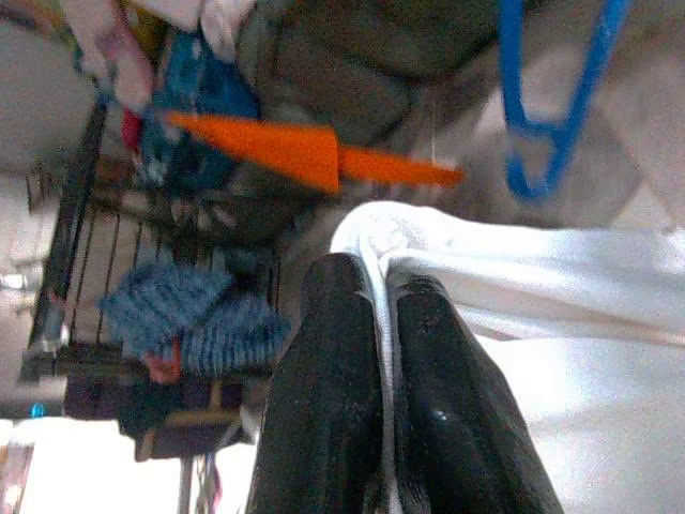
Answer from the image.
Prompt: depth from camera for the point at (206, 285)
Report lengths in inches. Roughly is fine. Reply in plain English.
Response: Maybe 30 inches.

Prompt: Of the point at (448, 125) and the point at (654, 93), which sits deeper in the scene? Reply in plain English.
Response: That would be the point at (448, 125).

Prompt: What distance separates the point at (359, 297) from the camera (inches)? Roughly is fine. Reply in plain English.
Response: Roughly 3 inches.

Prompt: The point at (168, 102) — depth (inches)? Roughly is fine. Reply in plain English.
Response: Its depth is about 42 inches.

